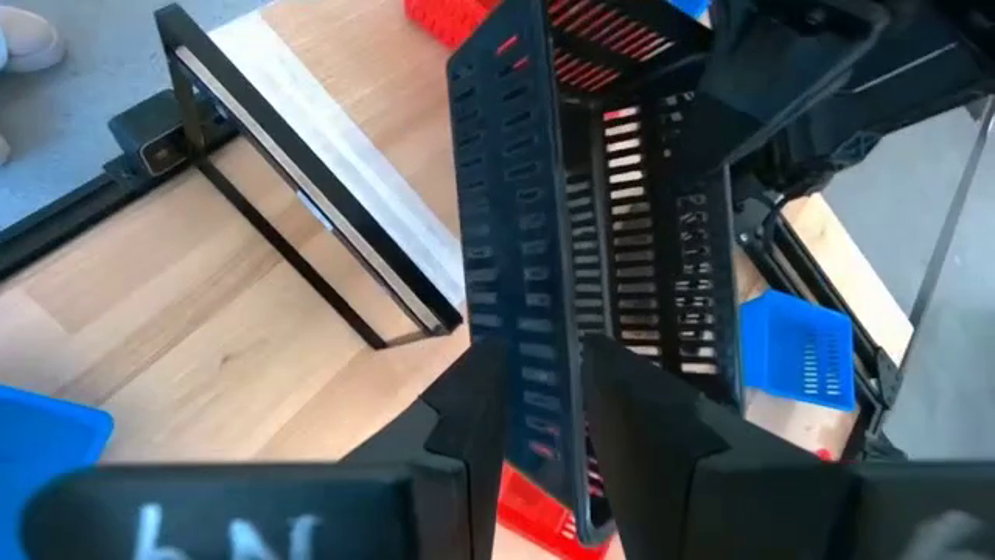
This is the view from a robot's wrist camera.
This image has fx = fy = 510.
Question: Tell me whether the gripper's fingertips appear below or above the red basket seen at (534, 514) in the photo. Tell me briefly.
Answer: In the photo, the gripper's fingertips are above the red basket seen at (534, 514).

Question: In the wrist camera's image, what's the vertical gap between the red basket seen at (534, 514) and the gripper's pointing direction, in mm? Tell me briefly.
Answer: A correction of 266 millimeters down.

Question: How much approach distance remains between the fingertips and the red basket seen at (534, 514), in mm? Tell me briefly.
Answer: About 217 millimeters, forward only.

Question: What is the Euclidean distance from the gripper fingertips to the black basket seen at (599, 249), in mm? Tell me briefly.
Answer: Something like 126 millimeters.

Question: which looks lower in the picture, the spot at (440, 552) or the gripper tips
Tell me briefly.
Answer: In the picture, the spot at (440, 552) appears lower than the gripper tips.

